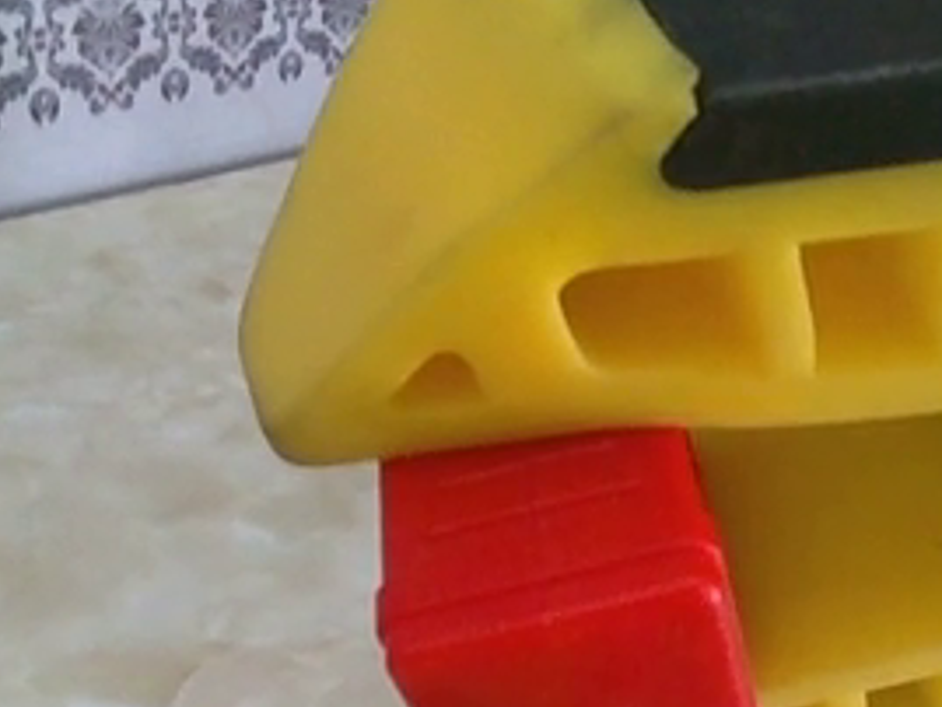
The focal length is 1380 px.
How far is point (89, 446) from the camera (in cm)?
46.5
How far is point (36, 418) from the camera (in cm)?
46.9
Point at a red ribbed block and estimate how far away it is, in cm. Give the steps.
Location: (558, 624)
Opposite edges: (409, 705), (738, 633)
Apparent span = √((738 - 409)² + (705 - 633)²) = 337 px
Physical span ≈ 2.0 cm
Distance from the camera = focal length × physical span / apparent span = 1380 × 2.0 / 337 = 8.2 cm
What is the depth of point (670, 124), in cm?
6.9
